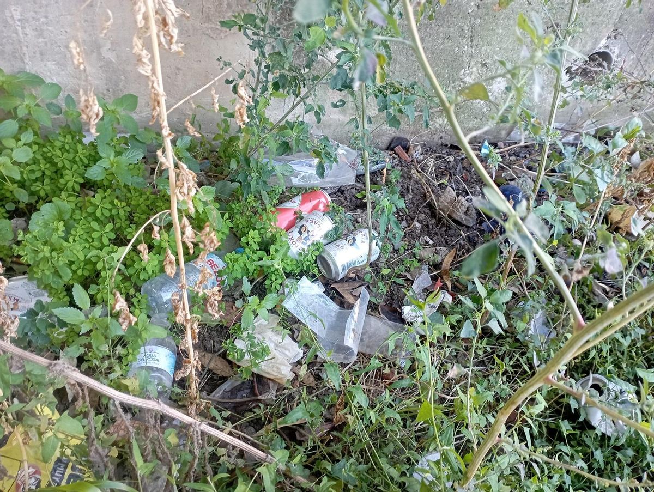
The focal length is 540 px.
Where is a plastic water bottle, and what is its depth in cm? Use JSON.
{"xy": [193, 274], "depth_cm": 91.7}
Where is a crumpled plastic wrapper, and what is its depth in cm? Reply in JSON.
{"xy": [339, 322], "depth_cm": 94.8}
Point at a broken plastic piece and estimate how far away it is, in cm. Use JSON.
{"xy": [310, 165], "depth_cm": 111.4}
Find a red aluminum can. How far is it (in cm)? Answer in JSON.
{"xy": [301, 205], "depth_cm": 102.6}
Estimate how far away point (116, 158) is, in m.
0.907
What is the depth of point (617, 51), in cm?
119.4
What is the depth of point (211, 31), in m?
0.973
